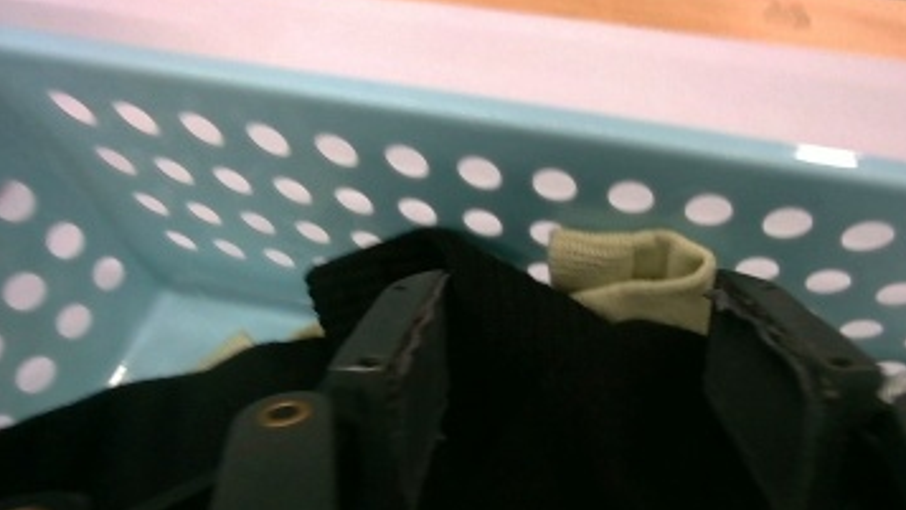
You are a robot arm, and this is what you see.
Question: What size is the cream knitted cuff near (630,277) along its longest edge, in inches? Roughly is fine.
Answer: approximately 1 in

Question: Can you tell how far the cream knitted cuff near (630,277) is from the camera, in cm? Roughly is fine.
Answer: approximately 10 cm

